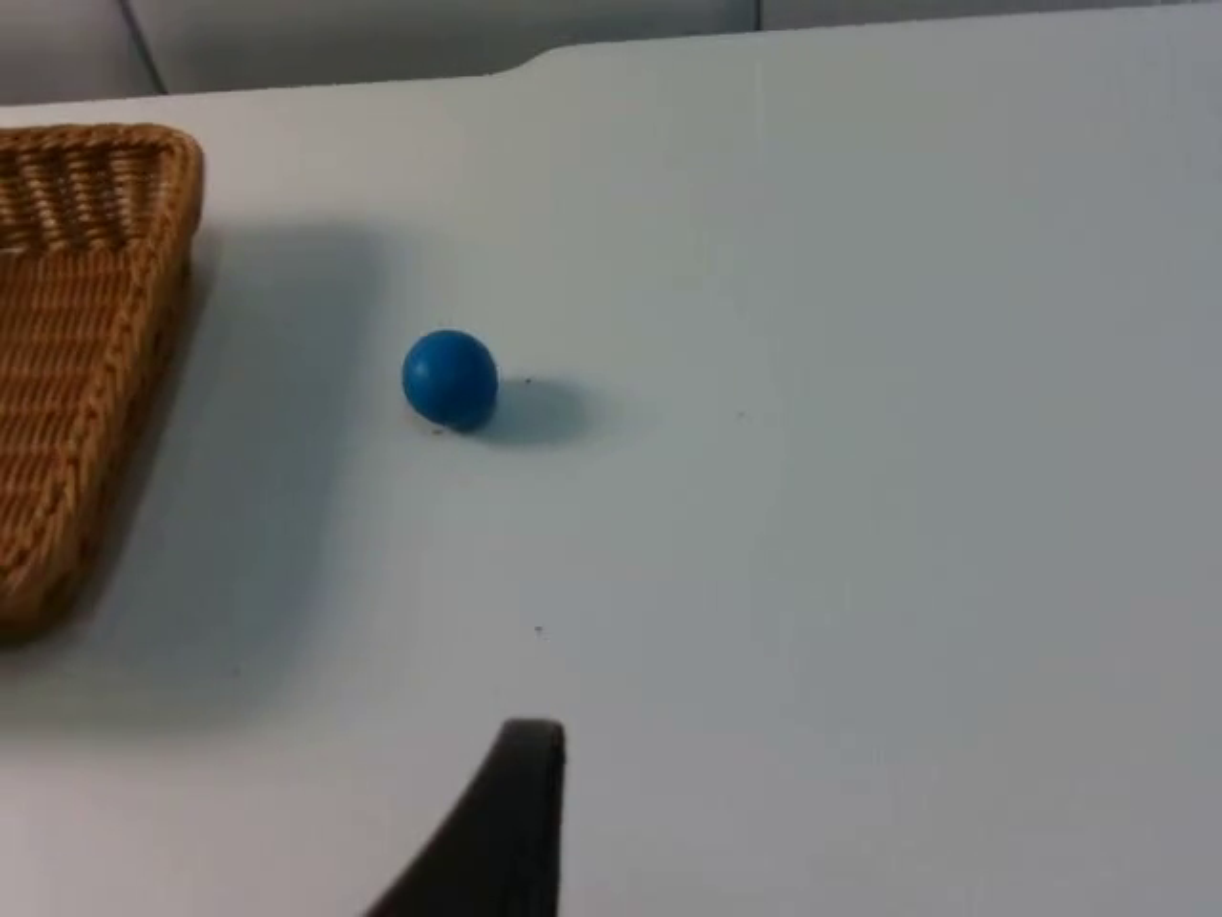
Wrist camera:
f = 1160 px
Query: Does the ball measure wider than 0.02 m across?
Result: yes
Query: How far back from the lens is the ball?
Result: approx. 0.500 m
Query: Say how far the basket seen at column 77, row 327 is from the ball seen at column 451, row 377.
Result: approx. 0.203 m
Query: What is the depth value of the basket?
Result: approx. 0.567 m
